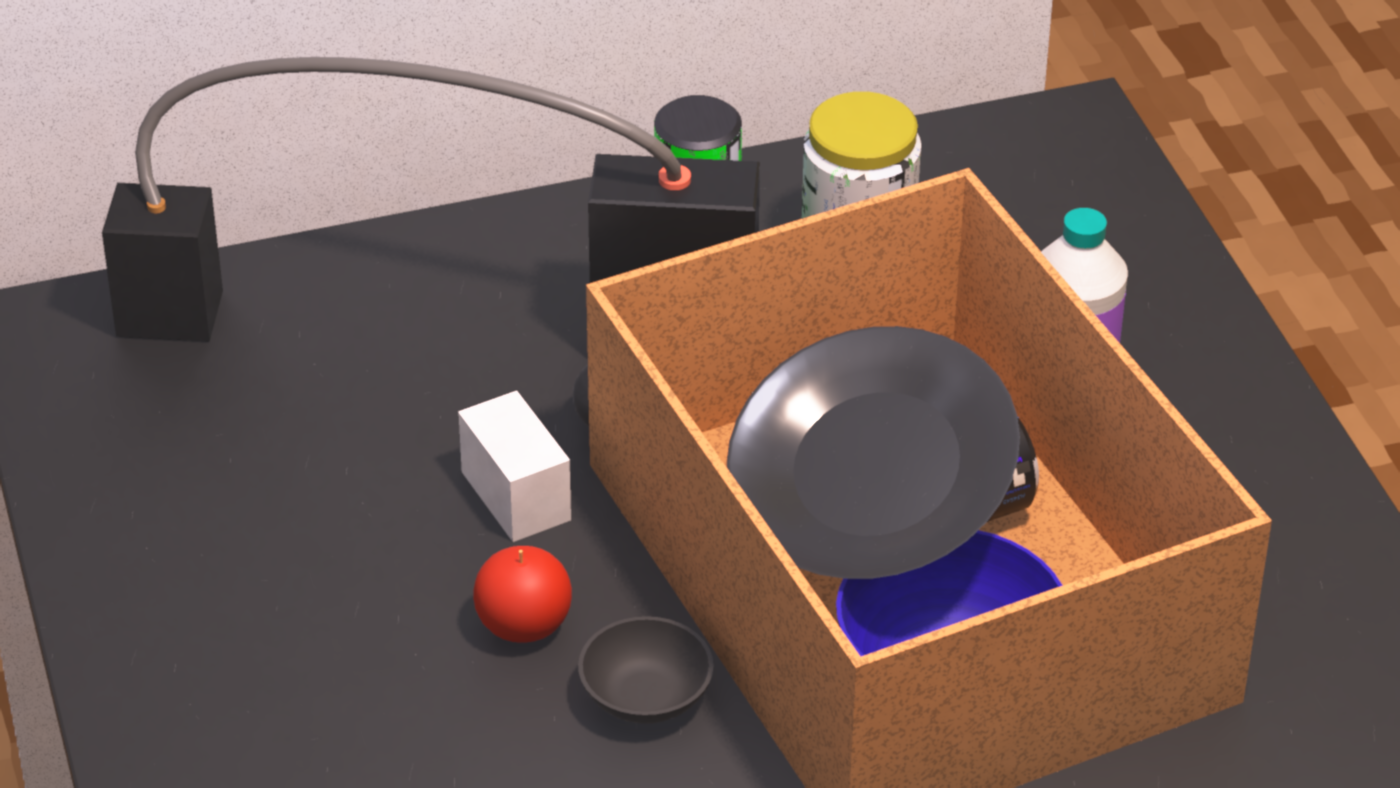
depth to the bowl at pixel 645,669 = 2.41 meters
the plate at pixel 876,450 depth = 2.44 meters
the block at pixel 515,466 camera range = 2.48 meters
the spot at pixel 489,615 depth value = 2.40 meters
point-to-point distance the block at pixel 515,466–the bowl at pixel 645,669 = 0.18 meters
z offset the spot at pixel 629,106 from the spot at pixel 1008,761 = 0.67 meters
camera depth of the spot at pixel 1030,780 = 2.34 meters
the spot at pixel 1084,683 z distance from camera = 2.30 meters
